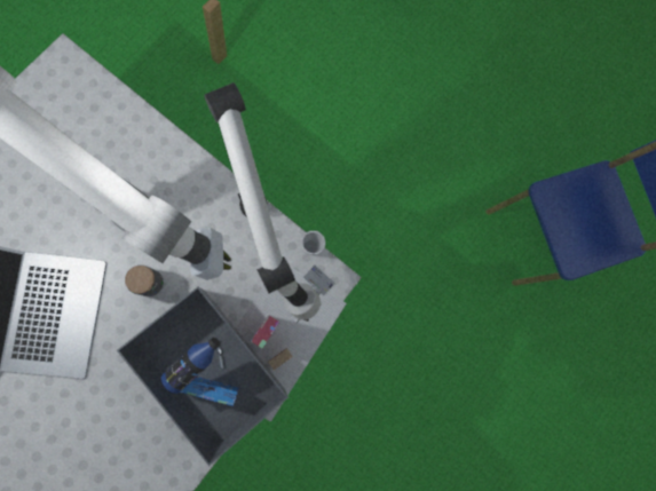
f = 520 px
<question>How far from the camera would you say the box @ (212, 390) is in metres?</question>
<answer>Around 1.42 metres</answer>
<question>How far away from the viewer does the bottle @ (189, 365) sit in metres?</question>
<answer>Around 1.33 metres</answer>
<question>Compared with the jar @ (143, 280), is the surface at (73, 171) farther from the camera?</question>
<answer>No</answer>
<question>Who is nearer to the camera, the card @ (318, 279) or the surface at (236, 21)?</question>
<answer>The card @ (318, 279)</answer>
